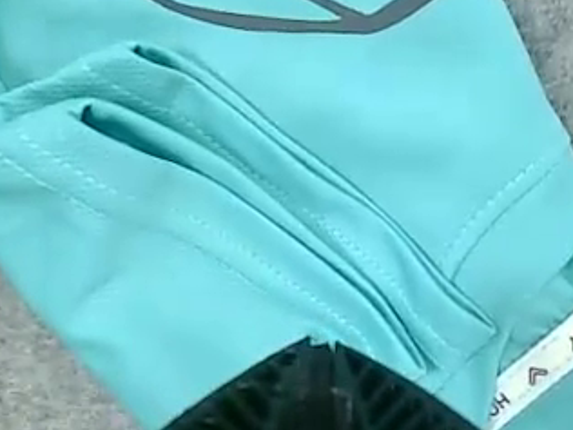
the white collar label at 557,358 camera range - 18 cm.
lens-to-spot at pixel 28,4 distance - 19 cm.
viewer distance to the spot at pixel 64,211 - 19 cm.
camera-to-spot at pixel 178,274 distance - 20 cm.
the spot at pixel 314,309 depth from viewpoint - 19 cm.
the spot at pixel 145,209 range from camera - 19 cm.
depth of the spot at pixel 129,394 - 20 cm.
